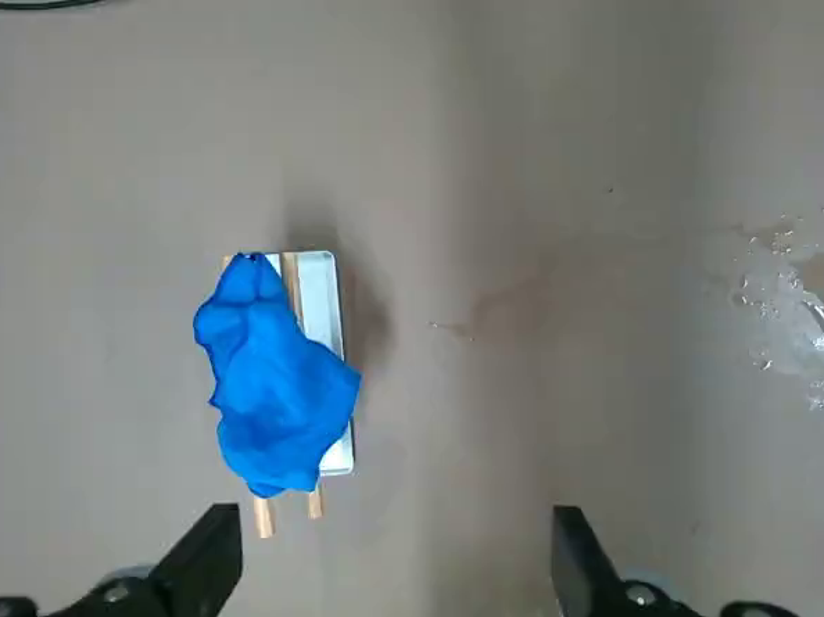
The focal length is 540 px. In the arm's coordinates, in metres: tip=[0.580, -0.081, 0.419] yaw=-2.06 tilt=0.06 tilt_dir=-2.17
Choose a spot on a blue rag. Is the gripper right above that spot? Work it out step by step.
Blue rag: pixel (285, 394)
Going straight down, the gripper lands at: (404, 335)
Error right in the picture ~ -0.091 m
Error up in the picture ~ -0.026 m
Picture right, in the arm's axes = (cos(yaw), sin(yaw)) = (cos(-2.06), sin(-2.06)) = (-0.470, -0.883)
Picture up, in the arm's axes = (-sin(yaw), cos(yaw)) = (0.883, -0.470)
Move = error right * picture right + error up * picture up = -0.091 * (-0.470, -0.883) + (-0.026) * (0.883, -0.470) = (0.020, 0.093) m
New position = tip + move = (0.580, -0.081) + (0.020, 0.093) = (0.600, 0.012) m
Distance to move = sqrt(0.020**2 + 0.093**2) = 0.095 m
Lined up (within 0.02 m)? 0.095 >= 0.02, so no
